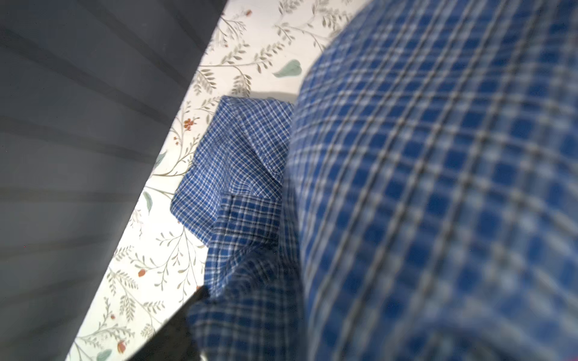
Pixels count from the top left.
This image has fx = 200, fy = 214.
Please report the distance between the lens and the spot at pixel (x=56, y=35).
16.4 cm
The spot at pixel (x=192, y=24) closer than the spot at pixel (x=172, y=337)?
nope
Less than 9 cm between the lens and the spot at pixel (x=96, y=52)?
nope
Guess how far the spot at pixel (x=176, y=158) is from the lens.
23.9 cm
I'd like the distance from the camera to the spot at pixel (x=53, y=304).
24.2 cm
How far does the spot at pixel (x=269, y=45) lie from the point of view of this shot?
22.9 cm
